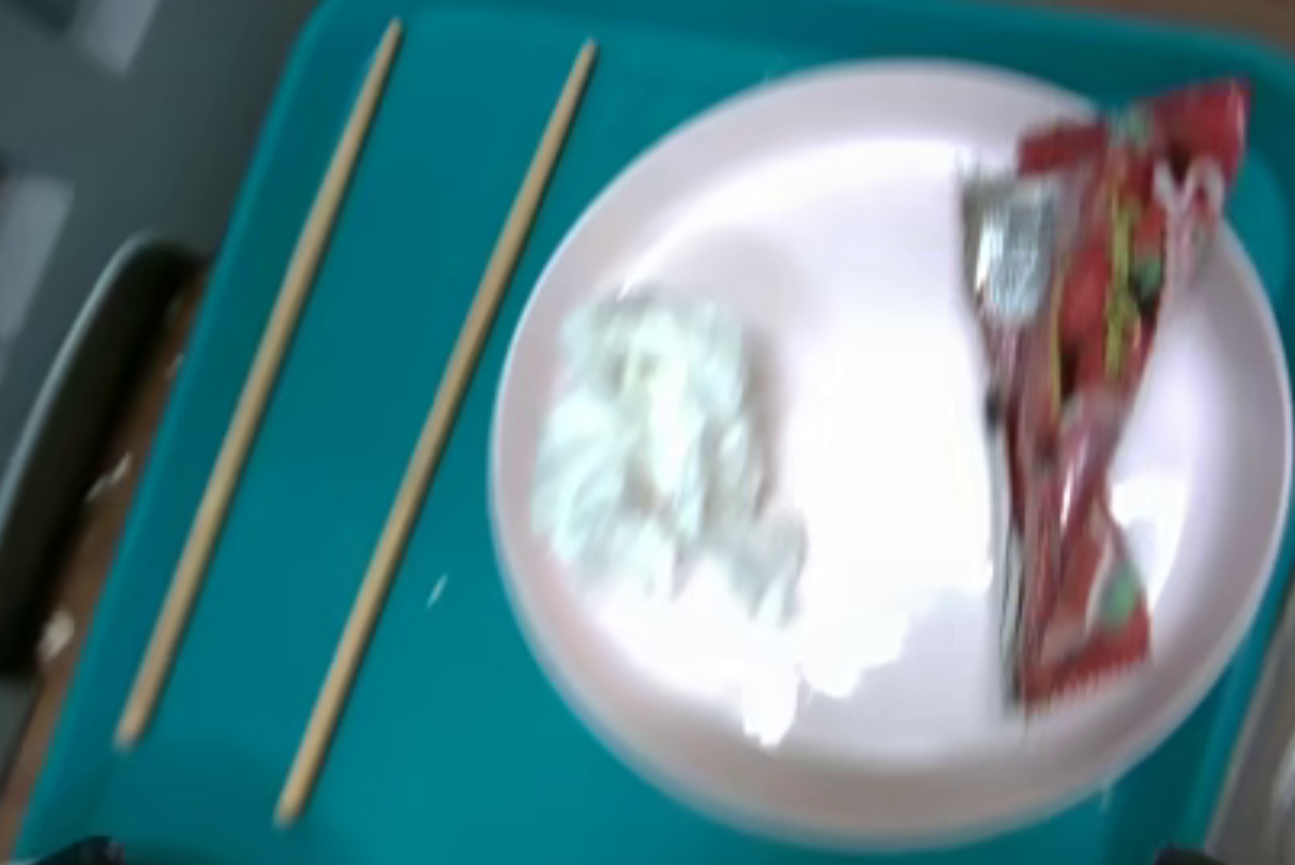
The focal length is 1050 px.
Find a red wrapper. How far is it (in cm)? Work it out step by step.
Position in the image: (1094, 229)
Edge pixels: (1011, 663), (1115, 117)
Apparent size = √((1115 - 1011)² + (663 - 117)²) = 556 px
True size ≈ 12.3 cm
Depth = focal length × true size / apparent size = 1050 × 12.3 / 556 = 23.2 cm
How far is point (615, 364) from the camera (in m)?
0.279
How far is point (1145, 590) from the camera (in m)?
0.233
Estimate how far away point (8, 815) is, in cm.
34.5
